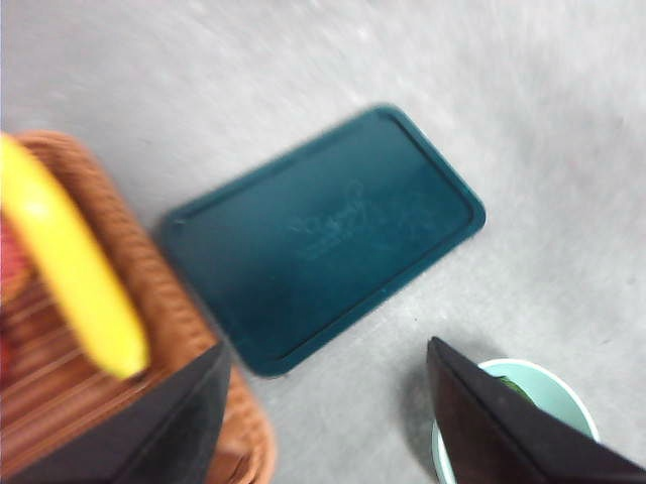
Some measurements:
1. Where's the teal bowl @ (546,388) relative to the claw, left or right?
right
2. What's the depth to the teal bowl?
13.5 in
